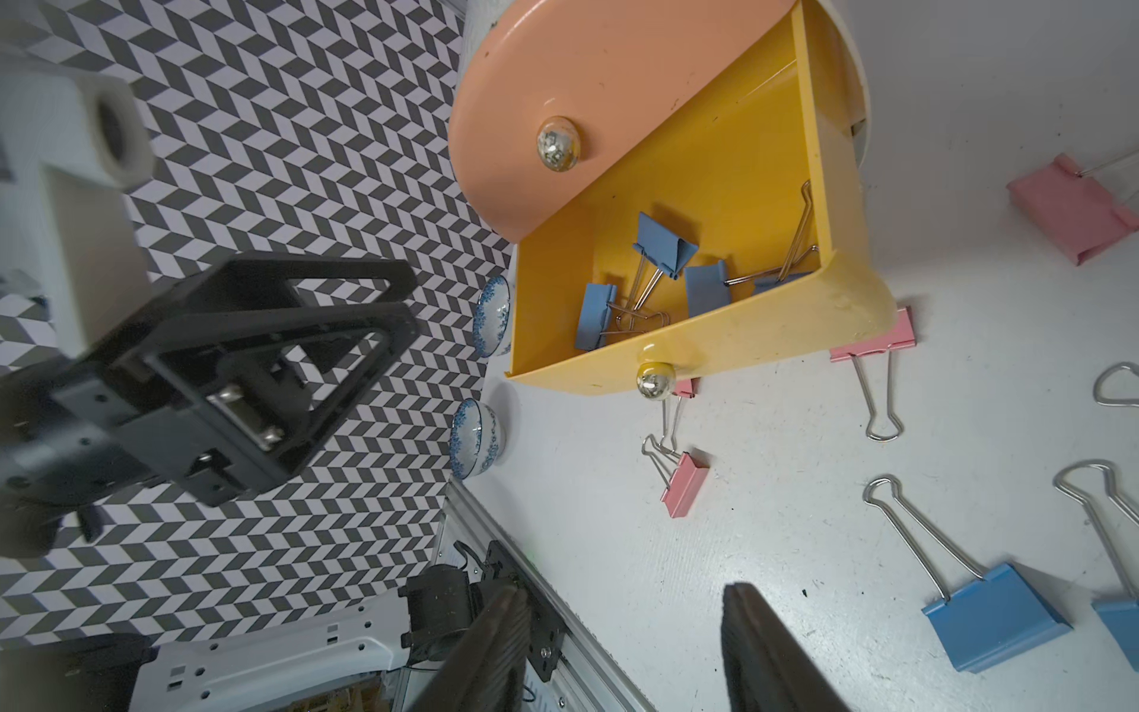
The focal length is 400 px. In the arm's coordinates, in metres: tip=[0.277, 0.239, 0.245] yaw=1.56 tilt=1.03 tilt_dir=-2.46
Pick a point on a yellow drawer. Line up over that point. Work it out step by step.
Yellow drawer: at (713, 174)
Where the gripper would land: (870, 530)
Error right in the picture ≈ -0.030 m
Error up in the picture ≈ 0.201 m
Picture right, in the arm's axes = (cos(yaw), sin(yaw)) = (cos(1.56), sin(1.56)) = (0.011, 1.000)
Picture up, in the arm's axes = (-sin(yaw), cos(yaw)) = (-1.000, 0.011)
Move = error right · picture right + error up · picture up = -0.030 · (0.011, 1.000) + 0.201 · (-1.000, 0.011) = (-0.201, -0.028) m
Goal = tip + move = (0.277, 0.239) + (-0.201, -0.028) = (0.076, 0.211) m
Distance to move = √((-0.201)² + (-0.028)²) = 0.203 m
Already lined up (within 0.02 m)? 0.203 ≥ 0.02, so no
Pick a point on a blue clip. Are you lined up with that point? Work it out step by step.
Blue clip: at (598, 292)
Where the gripper would land: (870, 530)
Error right in the picture ≈ -0.133 m
Error up in the picture ≈ 0.159 m
Picture right, in the arm's axes = (cos(yaw), sin(yaw)) = (cos(1.56), sin(1.56)) = (0.011, 1.000)
Picture up, in the arm's axes = (-sin(yaw), cos(yaw)) = (-1.000, 0.011)
Move = error right · picture right + error up · picture up = -0.133 · (0.011, 1.000) + 0.159 · (-1.000, 0.011) = (-0.160, -0.131) m
Goal = tip + move = (0.277, 0.239) + (-0.160, -0.131) = (0.117, 0.108) m
Distance to move = √((-0.160)² + (-0.131)²) = 0.207 m
Lined up (within 0.02 m)? 0.207 ≥ 0.02, so no
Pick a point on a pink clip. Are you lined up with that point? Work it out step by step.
Pink clip: at (690, 476)
Where the gripper would land: (870, 530)
Error right in the picture ≈ -0.120 m
Error up in the picture ≈ 0.031 m
Picture right, in the arm's axes = (cos(yaw), sin(yaw)) = (cos(1.56), sin(1.56)) = (0.011, 1.000)
Picture up, in the arm's axes = (-sin(yaw), cos(yaw)) = (-1.000, 0.011)
Move = error right · picture right + error up · picture up = -0.120 · (0.011, 1.000) + 0.031 · (-1.000, 0.011) = (-0.032, -0.120) m
Goal = tip + move = (0.277, 0.239) + (-0.032, -0.120) = (0.245, 0.119) m
Distance to move = √((-0.032)² + (-0.120)²) = 0.124 m
Lined up (within 0.02 m)? 0.124 ≥ 0.02, so no
